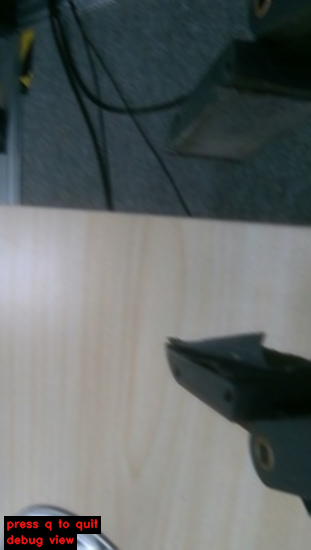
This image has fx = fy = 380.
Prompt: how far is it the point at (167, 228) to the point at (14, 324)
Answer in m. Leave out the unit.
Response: 0.123

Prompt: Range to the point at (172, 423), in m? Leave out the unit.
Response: 0.180

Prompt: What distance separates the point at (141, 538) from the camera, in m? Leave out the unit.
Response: 0.201

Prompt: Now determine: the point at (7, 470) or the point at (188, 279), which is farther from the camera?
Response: point at (7, 470)

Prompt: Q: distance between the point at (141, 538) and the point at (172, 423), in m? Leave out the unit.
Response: 0.077

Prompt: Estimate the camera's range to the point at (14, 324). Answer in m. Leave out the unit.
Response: 0.231

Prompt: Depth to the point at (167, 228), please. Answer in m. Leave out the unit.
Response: 0.165

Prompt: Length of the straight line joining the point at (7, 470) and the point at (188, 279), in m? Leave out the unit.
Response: 0.204

